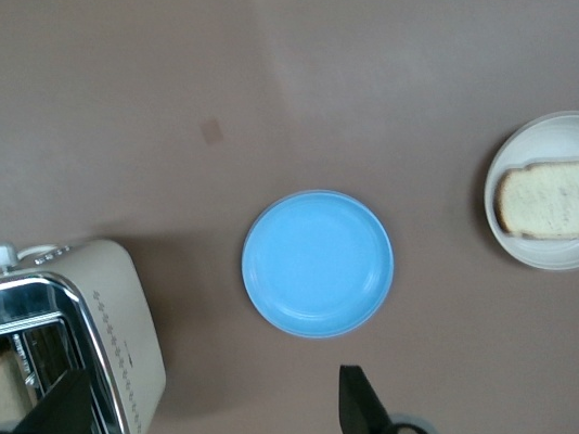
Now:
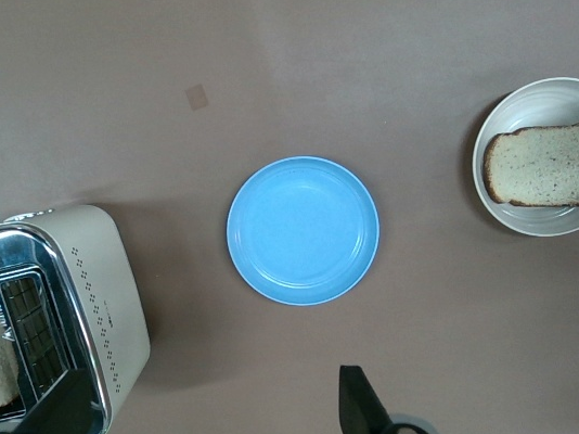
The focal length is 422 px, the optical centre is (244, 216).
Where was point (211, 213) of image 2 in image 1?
[227, 246]
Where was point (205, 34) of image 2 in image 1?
[220, 70]
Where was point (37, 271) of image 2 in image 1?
[61, 319]
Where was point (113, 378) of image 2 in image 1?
[134, 419]
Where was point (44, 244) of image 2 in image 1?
[67, 290]
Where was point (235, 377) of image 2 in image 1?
[250, 406]
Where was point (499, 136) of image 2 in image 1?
[511, 171]
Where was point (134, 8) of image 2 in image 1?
[150, 44]
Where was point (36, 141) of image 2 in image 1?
[51, 176]
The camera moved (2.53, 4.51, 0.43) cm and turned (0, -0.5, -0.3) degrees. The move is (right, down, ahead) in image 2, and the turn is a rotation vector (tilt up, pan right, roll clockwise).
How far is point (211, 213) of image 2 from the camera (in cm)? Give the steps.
In image 1: (227, 246)
Lens distortion: small
Corrected for the turn = (227, 246) rotated by (0, 0.5, 0.3) degrees = (231, 246)
Disparity in y = 246 − 213 = 33 px
Pixels from centre = 246 − 216 = 30 px
Depth = (focal length × move down − pixels from centre × move ahead) ÷ disparity = (422 × 4.51 − 30 × 0.43) ÷ 33 = (1903.22 − 12.9) ÷ 33 = 1890.32 ÷ 33 = 57.3 cm
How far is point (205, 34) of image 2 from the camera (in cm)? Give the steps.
In image 1: (220, 70)
Lens distortion: small
Corrected for the turn = (220, 70) rotated by (0, 0.5, 0.3) degrees = (224, 70)
Disparity in y = 70 − 34 = 36 px
Pixels from centre = 70 − 216 = -146 px
Depth = (focal length × move down − pixels from centre × move ahead) ÷ disparity = (422 × 4.51 − (-146) × 0.43) ÷ 36 = (1903.22 − (-62.78)) ÷ 36 = 1966 ÷ 36 = 54.6 cm
